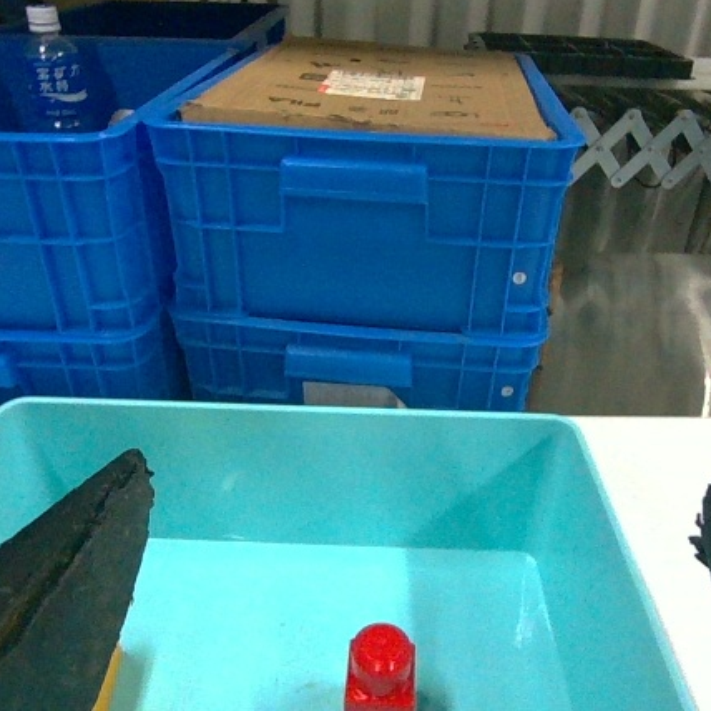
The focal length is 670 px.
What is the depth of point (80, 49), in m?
0.744
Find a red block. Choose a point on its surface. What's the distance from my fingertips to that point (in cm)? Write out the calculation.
Where the fingertips would meet: at (425, 478), depth ≈ 10.1 cm
Red block: at (381, 670), depth ≈ 27.5 cm
Ahead = object depth - fingertip depth = 27.5 - 10.1 = 17.4 cm
Right of the fingertips ≈ -0.3 cm
Down from the fingertips ≈ 11.9 cm
Total distance = √(ahead² + right² + down²) = √(17.4² + (-0.3)² + 11.9²) = 21.1 cm
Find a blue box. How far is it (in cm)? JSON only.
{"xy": [597, 487], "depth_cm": 31.5}
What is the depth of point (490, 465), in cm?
37.2
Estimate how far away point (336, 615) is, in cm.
36.4
